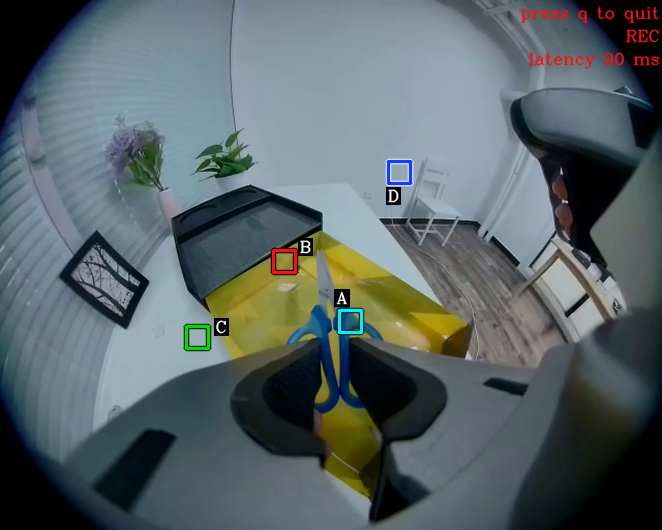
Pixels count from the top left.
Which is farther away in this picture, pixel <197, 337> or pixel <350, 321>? pixel <197, 337>
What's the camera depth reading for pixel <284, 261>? around 0.228 metres
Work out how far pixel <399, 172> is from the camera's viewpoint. around 1.418 metres
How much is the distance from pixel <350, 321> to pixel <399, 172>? around 1.778 metres
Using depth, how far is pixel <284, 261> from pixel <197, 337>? around 0.168 metres
